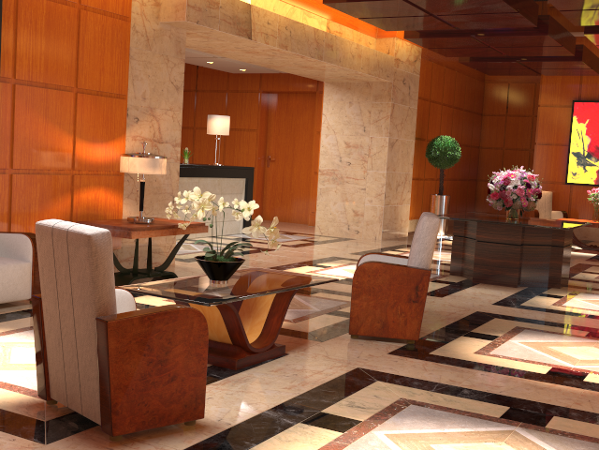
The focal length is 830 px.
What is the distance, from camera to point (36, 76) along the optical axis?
24.6 feet

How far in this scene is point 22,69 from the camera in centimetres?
733

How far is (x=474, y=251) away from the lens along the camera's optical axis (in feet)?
32.4

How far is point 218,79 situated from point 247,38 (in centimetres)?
760

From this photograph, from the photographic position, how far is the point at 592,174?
17400mm

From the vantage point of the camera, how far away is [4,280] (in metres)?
6.38

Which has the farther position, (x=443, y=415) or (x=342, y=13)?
(x=342, y=13)

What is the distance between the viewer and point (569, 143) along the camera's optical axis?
692 inches

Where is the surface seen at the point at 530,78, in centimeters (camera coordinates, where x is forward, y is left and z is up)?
(2013, -549, 349)

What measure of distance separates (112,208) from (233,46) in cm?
324

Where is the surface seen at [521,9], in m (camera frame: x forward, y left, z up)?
(10.58, -2.78, 2.69)

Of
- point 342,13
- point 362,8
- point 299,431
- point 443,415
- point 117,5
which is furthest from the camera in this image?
point 342,13

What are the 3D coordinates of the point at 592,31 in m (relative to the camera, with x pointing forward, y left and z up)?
(11.77, -4.06, 2.68)

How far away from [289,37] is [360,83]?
3.84 metres

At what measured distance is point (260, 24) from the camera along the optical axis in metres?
10.3

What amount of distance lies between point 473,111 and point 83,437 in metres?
17.4

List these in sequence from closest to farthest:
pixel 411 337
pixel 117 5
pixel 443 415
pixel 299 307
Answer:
pixel 443 415 < pixel 411 337 < pixel 299 307 < pixel 117 5

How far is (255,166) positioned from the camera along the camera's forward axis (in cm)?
1725

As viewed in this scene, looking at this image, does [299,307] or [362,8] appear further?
[362,8]

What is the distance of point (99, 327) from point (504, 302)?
18.9 feet

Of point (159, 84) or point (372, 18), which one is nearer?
point (159, 84)

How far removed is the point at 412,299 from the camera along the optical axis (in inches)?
242

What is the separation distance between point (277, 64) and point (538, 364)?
7764 mm
